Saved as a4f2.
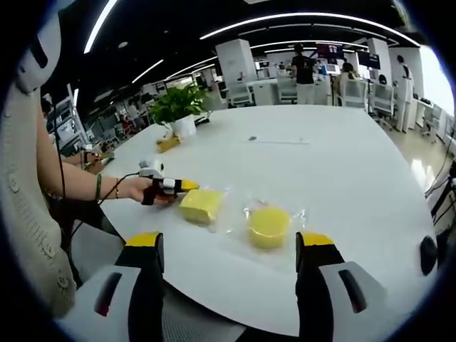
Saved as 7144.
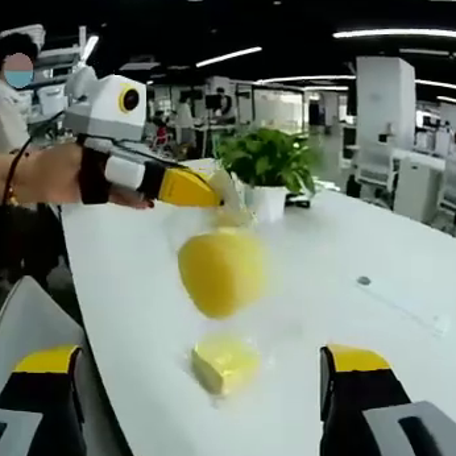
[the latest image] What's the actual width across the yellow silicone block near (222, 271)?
roughly 7.4 cm
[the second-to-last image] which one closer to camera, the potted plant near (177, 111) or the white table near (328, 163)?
the white table
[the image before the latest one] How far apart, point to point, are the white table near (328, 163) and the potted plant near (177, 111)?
roughly 75.0 cm
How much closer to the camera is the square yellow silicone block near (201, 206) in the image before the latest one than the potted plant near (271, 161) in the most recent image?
50.1 cm
